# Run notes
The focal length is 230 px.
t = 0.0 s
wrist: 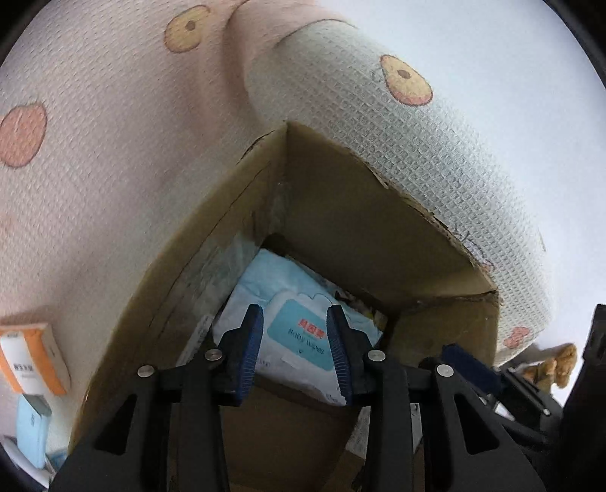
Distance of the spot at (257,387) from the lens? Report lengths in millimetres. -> Approximately 212 mm.
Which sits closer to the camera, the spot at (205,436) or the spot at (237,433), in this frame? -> The spot at (205,436).
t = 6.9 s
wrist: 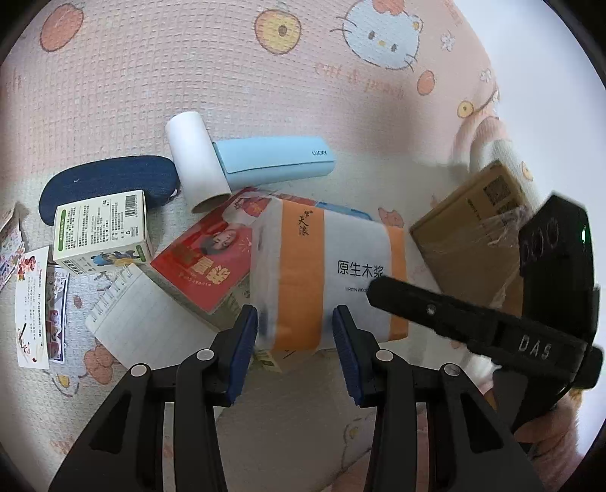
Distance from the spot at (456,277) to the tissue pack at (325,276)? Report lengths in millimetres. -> Approximately 281 mm.
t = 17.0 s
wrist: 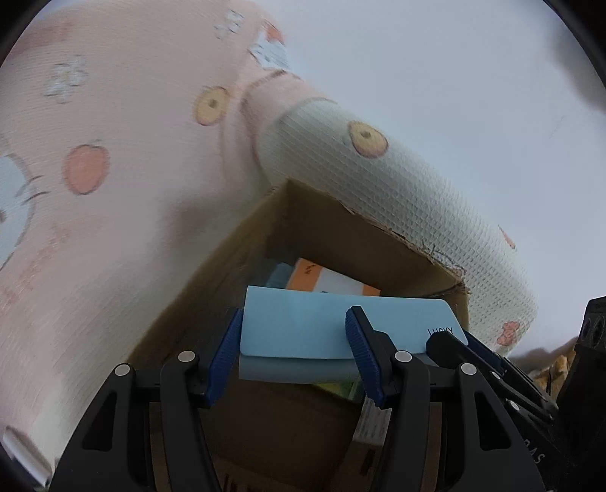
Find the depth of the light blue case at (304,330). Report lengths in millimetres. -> Approximately 119 mm.
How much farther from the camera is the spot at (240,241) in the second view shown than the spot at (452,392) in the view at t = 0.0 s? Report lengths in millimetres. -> 119 mm.
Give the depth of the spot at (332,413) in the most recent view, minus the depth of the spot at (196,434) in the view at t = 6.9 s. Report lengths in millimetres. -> 222 mm.
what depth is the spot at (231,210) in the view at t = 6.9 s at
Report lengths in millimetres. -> Approximately 191 mm.
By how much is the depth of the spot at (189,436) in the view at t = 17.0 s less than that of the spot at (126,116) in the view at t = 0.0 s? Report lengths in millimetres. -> 113 mm.
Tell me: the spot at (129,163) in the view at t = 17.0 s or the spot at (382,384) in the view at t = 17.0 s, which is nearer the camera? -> The spot at (382,384) in the view at t = 17.0 s.
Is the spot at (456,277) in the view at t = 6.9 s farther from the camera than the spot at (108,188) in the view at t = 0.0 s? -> Yes.
